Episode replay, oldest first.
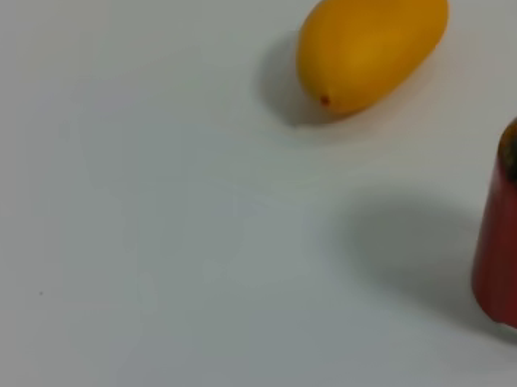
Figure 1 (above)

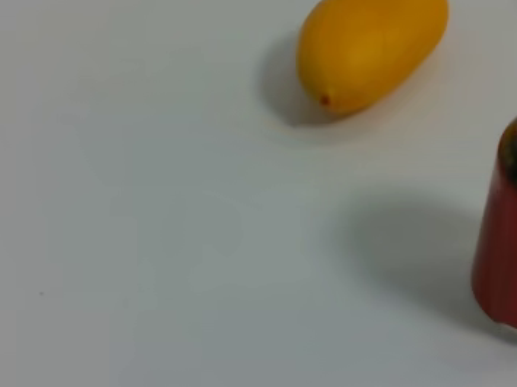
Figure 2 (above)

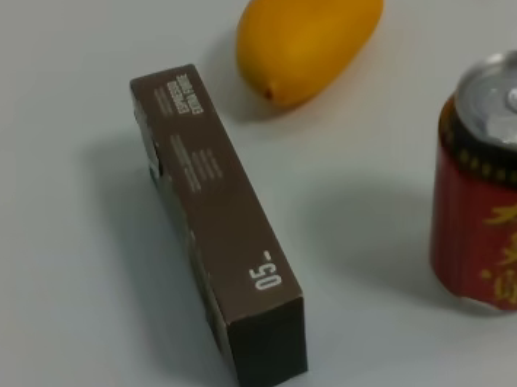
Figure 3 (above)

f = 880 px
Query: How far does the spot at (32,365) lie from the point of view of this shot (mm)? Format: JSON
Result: {"value_mm": 420}
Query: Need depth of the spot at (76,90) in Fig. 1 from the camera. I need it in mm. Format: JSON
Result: {"value_mm": 532}
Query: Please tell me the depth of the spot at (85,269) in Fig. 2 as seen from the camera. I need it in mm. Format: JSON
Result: {"value_mm": 448}
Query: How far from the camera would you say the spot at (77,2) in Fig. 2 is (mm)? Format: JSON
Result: {"value_mm": 586}
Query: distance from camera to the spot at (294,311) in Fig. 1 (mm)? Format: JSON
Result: {"value_mm": 426}
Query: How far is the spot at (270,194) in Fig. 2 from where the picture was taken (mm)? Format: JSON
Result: {"value_mm": 474}
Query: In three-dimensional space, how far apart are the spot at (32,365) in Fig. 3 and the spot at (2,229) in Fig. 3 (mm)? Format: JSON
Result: {"value_mm": 87}
